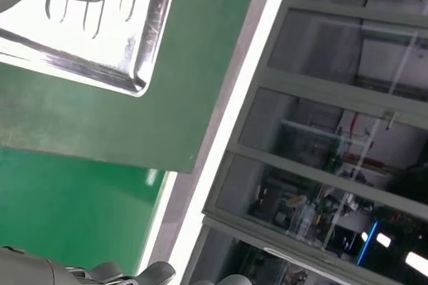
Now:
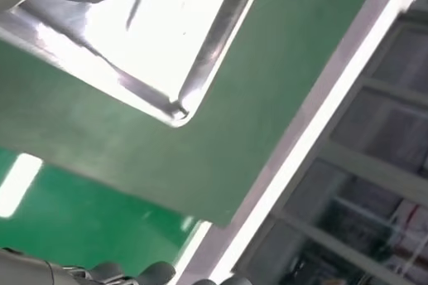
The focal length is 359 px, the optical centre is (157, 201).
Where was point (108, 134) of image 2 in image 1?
[76, 115]
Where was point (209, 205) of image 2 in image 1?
[172, 155]
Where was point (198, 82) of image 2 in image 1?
[148, 55]
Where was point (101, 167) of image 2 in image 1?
[77, 145]
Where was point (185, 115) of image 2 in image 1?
[143, 85]
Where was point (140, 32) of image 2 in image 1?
[93, 25]
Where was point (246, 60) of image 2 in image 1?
[180, 18]
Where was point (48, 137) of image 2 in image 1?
[28, 130]
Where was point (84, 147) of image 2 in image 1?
[59, 131]
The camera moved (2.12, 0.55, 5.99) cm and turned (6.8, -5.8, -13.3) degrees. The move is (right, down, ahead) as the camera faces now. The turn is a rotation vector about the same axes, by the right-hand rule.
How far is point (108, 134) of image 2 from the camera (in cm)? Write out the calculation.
Match in image 1: (76, 115)
Lens distortion: small
With the camera's turn undone = (76, 115) rotated by (-6.8, 5.8, 13.3) degrees = (131, 148)
Shift in x = 131 - 108 = 23 px
Pixels from centre = 131 - 157 = -26 px
Depth = (focal length × move right - pixels from centre × move ahead) / shift = (359 × 2.12 - (-26) × 5.99) / 23 = (761.08 - (-155.74)) / 23 = 916.82 / 23 = 39.9 cm
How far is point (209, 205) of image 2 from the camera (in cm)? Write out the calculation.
Match in image 1: (172, 155)
Lens distortion: small
With the camera's turn undone = (172, 155) rotated by (-6.8, 5.8, 13.3) degrees = (213, 206)
Shift in x = 213 - 209 = 4 px, too small to triangulate
Estimated depth ≈ 63.0 cm
